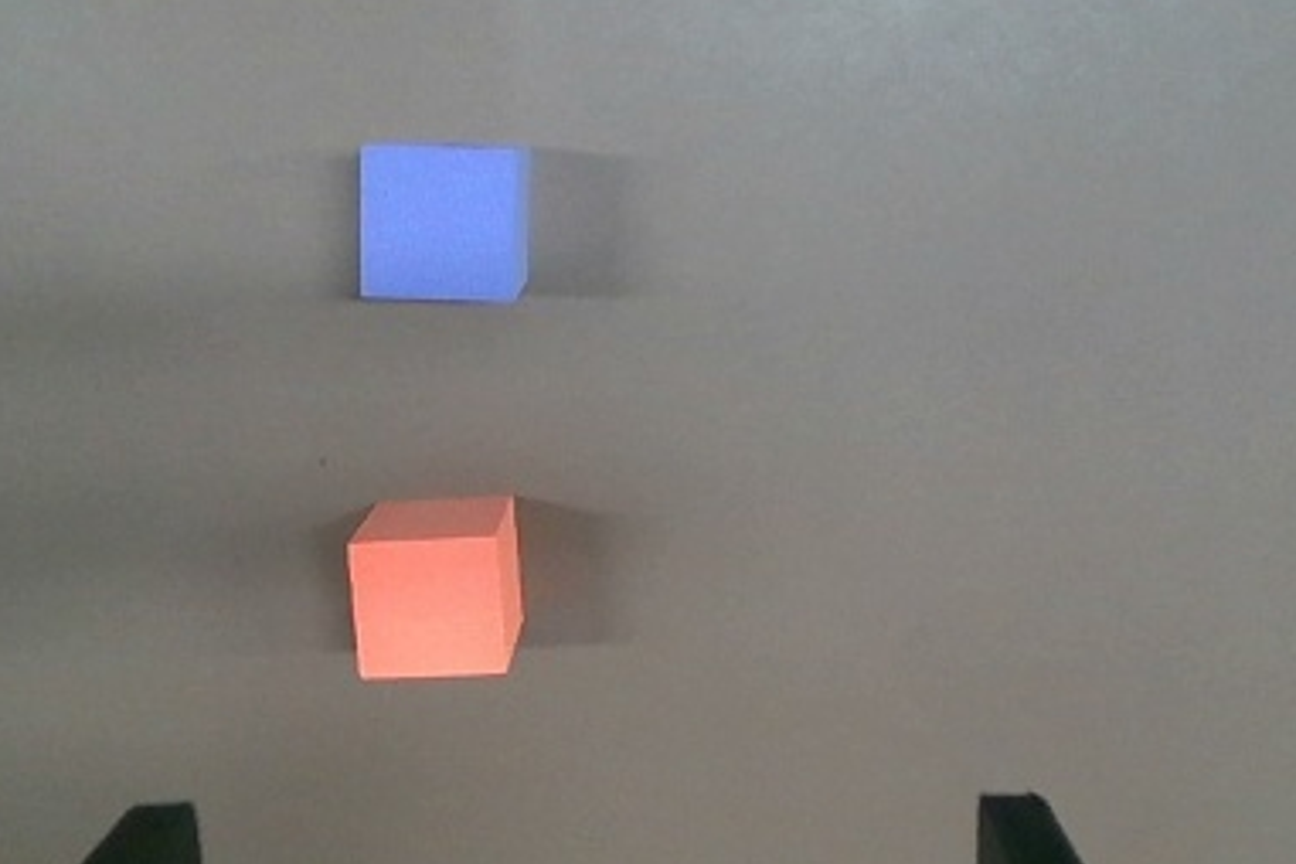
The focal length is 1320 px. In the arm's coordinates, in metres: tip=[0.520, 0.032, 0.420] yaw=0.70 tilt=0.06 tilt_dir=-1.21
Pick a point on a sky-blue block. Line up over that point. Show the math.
Sky-blue block: pixel (440, 202)
Going straight down, the gripper lands at: (661, 317)
Error right in the picture ≈ -0.084 m
Error up in the picture ≈ 0.056 m
Picture right, in the arm's axes = (cos(yaw), sin(yaw)) = (cos(0.70), sin(0.70)) = (0.765, 0.644)
Picture up, in the arm's axes = (-sin(yaw), cos(yaw)) = (-0.644, 0.765)
Move = error right × picture right + error up × picture up = -0.084 × (0.765, 0.644) + 0.056 × (-0.644, 0.765) = (-0.100, -0.011) m
Goal = tip + move = (0.520, 0.032) + (-0.100, -0.011) = (0.420, 0.021) m
Length of the move = √((-0.100)² + (-0.011)²) = 0.101 m
Lined up before moving (within 0.02 m)? 0.101 ≥ 0.02, so no
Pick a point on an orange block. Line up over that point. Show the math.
Orange block: pixel (440, 610)
Going straight down, the gripper lands at: (661, 317)
Error right in the picture ≈ -0.092 m
Error up in the picture ≈ -0.111 m
Picture right, in the arm's axes = (cos(yaw), sin(yaw)) = (cos(0.70), sin(0.70)) = (0.765, 0.644)
Picture up, in the arm's axes = (-sin(yaw), cos(yaw)) = (-0.644, 0.765)
Move = error right × picture right + error up × picture up = -0.092 × (0.765, 0.644) + (-0.111) × (-0.644, 0.765) = (0.001, -0.144) m
Goal = tip + move = (0.520, 0.032) + (0.001, -0.144) = (0.521, -0.112) m
Length of the move = √(0.001² + (-0.144)²) = 0.144 m
Lined up before moving (within 0.02 m)? 0.144 ≥ 0.02, so no
